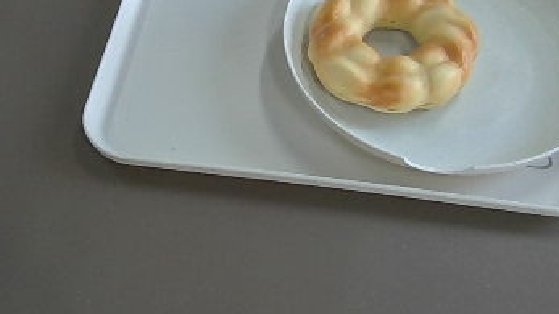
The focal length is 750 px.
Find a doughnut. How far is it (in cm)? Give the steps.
Position in the image: (427, 78)
Edge pixels: (310, 35), (475, 54)
Size in pixels = √((475 - 310)² + (54 - 35)²) = 166 px
Actual size ≈ 9.8 cm
Depth = focal length × actual size / size in pixels = 750 × 9.8 / 166 = 44.3 cm
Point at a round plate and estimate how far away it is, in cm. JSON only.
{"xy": [542, 82], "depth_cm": 45.9}
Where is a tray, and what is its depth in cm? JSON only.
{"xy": [194, 94], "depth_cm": 47.2}
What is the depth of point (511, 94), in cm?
45.8
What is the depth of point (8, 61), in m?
0.493
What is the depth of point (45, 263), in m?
0.411
